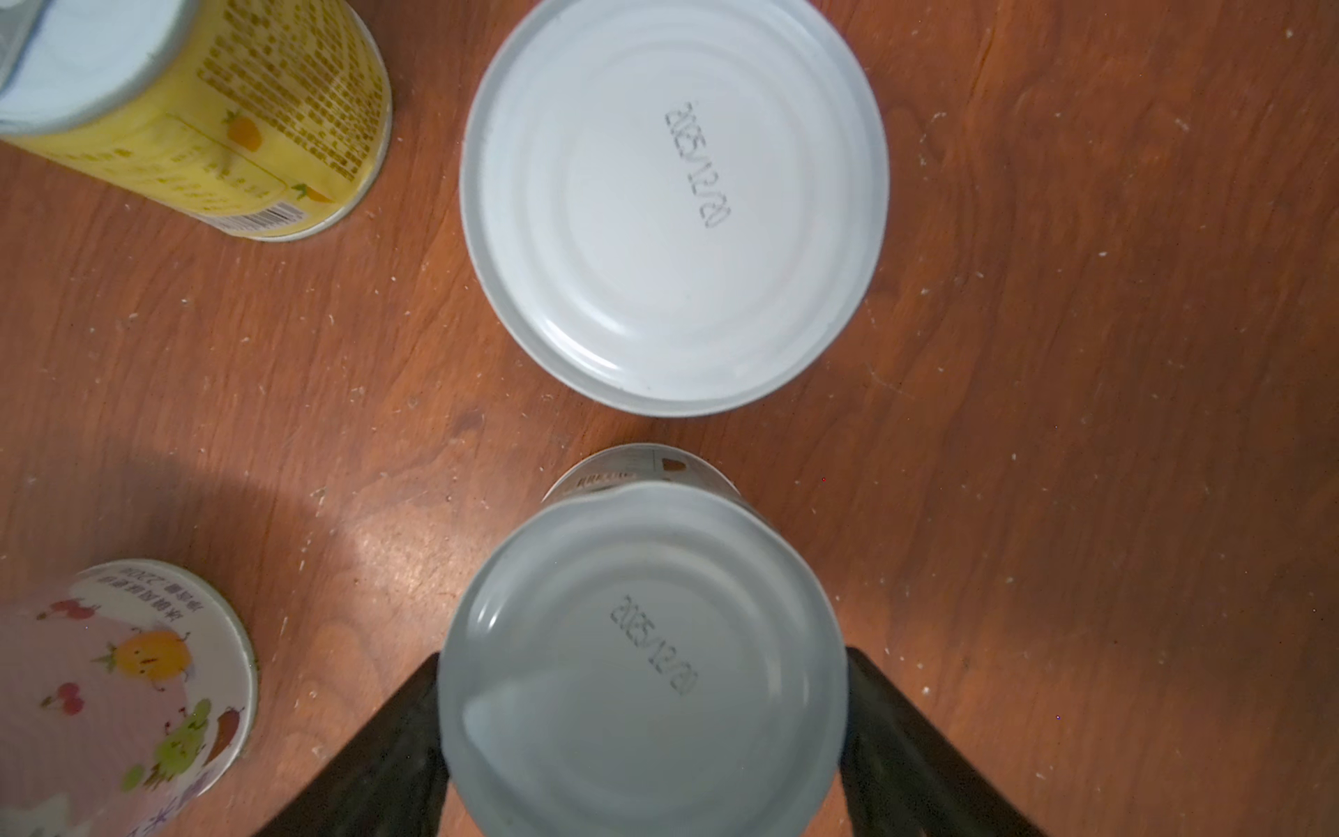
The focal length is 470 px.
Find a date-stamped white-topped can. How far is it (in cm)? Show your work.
Location: (676, 158)
Opposite edges: (462, 208), (887, 208)
Apparent span = 887 - 462 = 425 px
True span: about 7.5 cm
Depth = focal length * true span / apparent span = 470 * 7.5 / 425 = 8.3 cm
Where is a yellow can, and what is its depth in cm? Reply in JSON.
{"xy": [220, 106], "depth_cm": 9.8}
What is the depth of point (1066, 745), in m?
0.149
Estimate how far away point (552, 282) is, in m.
0.084
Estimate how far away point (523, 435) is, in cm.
14.7
